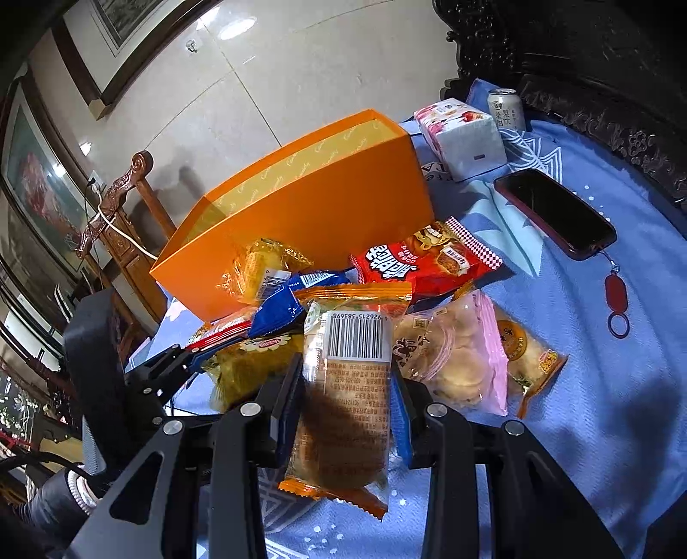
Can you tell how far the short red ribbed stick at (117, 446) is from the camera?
I can't tell, because I don't see any short red ribbed stick.

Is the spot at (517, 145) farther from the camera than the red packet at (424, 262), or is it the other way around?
My answer is the spot at (517, 145).

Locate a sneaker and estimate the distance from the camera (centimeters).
There isn't a sneaker in this view.

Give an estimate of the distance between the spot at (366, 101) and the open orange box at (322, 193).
Around 41.8 centimeters, point to point.

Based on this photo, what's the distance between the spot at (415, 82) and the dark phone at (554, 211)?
Just about 43.0 centimeters.

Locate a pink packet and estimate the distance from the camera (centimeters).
(454, 357), 12.7 centimeters

